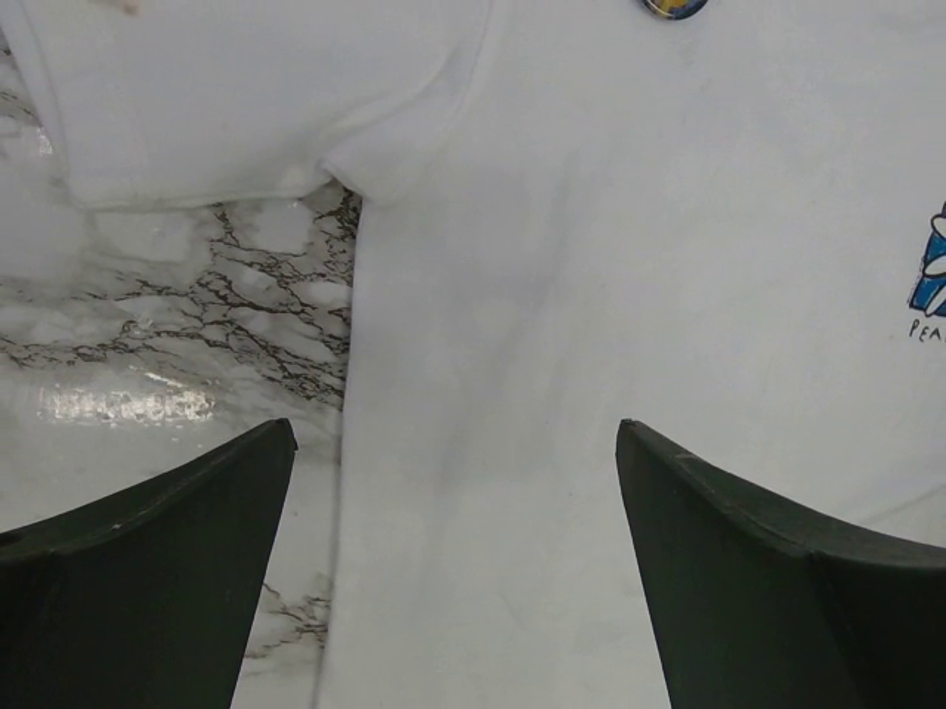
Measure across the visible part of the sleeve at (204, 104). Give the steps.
Actual size ≈ 14.0 cm
Edges: (34, 104), (463, 104)
Size in pixels = 463 - 34 = 429 px
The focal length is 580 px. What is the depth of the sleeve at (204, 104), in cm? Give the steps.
Distance from the camera = focal length × actual size / size in pixels = 580 × 14.0 / 429 = 18.9 cm
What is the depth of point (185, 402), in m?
0.22
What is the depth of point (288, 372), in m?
0.23
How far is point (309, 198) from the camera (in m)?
0.21
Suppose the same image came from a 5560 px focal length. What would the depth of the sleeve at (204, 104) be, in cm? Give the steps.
Distance from the camera = focal length × actual size / size in pixels = 5560 × 14.0 / 429 = 181.4 cm
